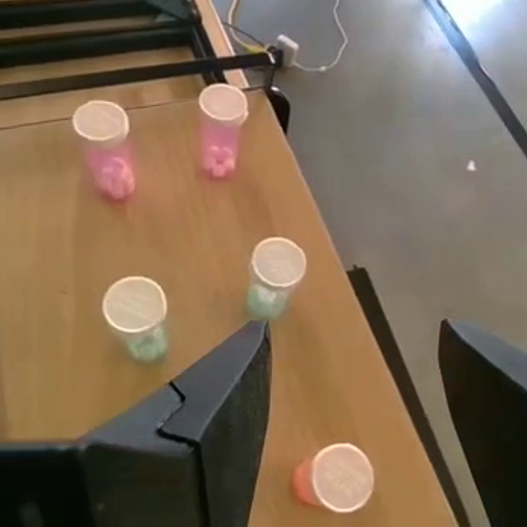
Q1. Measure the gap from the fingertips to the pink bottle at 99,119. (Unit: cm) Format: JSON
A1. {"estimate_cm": 20.6}

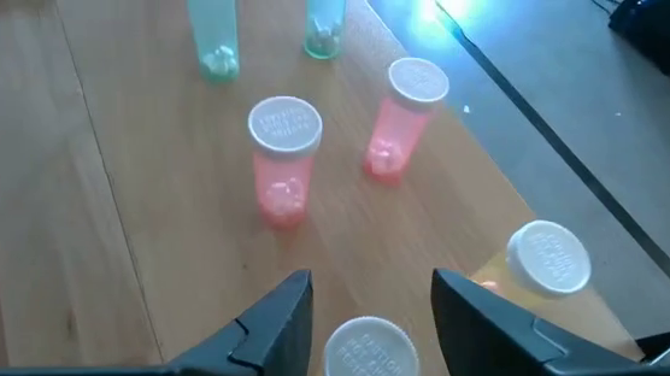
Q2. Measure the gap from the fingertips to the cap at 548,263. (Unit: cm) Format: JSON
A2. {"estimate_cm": 6.1}

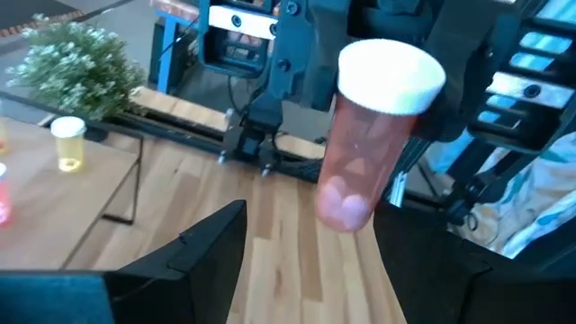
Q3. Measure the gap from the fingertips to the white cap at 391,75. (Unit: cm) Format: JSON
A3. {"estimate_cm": 5.5}

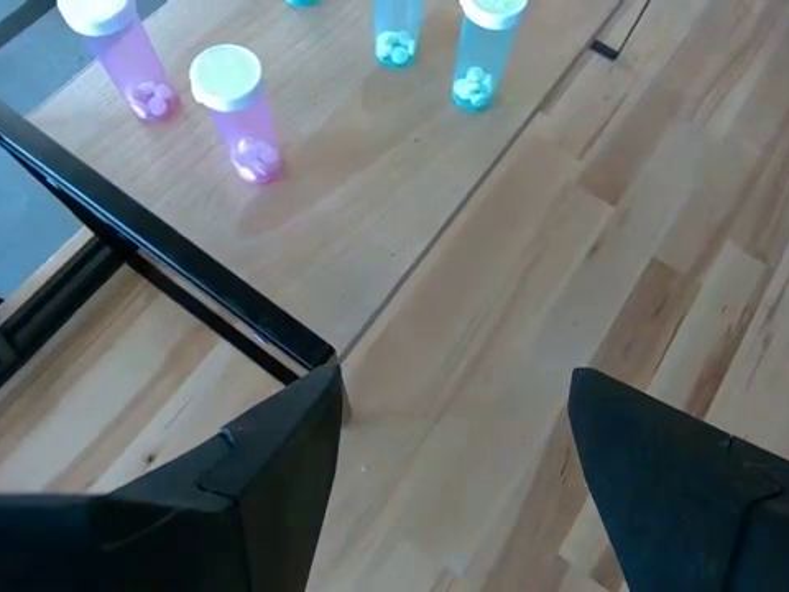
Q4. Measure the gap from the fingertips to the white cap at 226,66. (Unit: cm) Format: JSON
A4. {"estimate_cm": 16.0}

